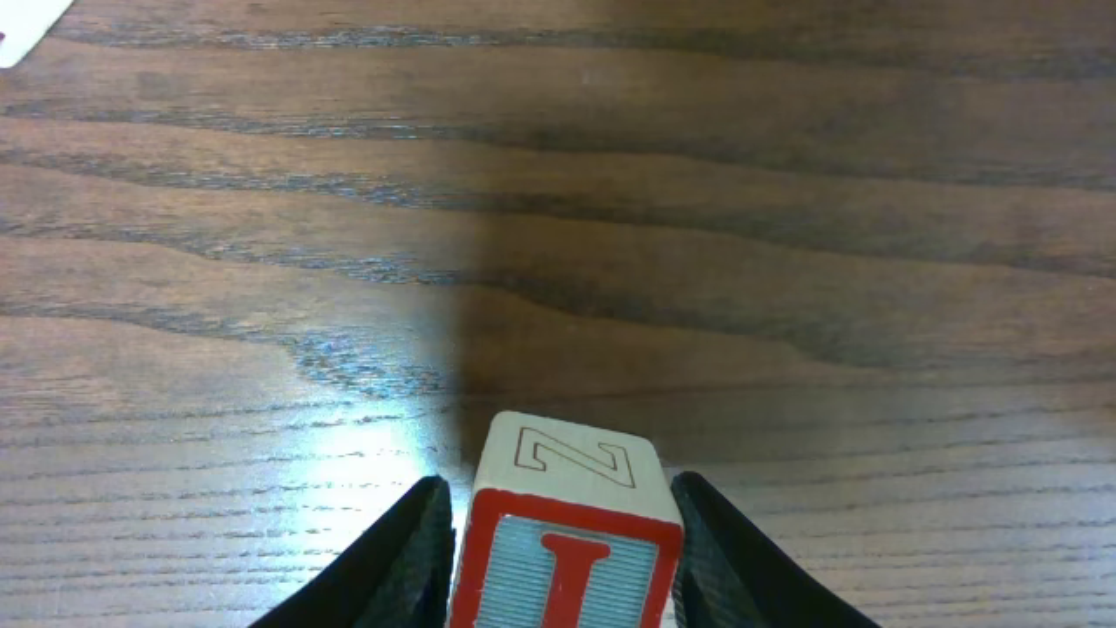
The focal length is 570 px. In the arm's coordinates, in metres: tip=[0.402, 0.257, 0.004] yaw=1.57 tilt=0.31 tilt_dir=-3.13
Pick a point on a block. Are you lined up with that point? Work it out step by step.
Block: pixel (571, 550)
Spot straight below the gripper: (551, 519)
Offset right in the picture ≈ 0.002 m
Offset up in the picture ≈ 0.005 m (as if seen from straight overhead; perspective puts the point's pixel below the landing spot)
Picture right, in the arm's axes = (cos(yaw), sin(yaw)) = (cos(1.57), sin(1.57)) = (0.001, 1.000)
Picture up, in the arm's axes = (-sin(yaw), cos(yaw)) = (-1.000, 0.001)
Move = offset right * picture right + offset up * picture up = 0.002 * (0.001, 1.000) + 0.005 * (-1.000, 0.001) = (-0.005, 0.002) m
New position = tip + move = (0.402, 0.257) + (-0.005, 0.002) = (0.397, 0.259) m
Distance to move = sqrt((-0.005)^2 + 0.002^2) = 0.005 m
Lined up (within 0.02 m)? 0.005 < 0.02, so yes
